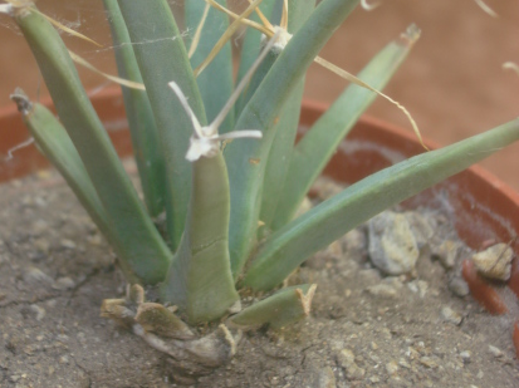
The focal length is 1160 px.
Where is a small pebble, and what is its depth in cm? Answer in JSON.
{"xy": [392, 244], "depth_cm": 28.5}
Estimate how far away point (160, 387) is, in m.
0.246
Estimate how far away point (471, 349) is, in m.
0.257
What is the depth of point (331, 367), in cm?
24.8
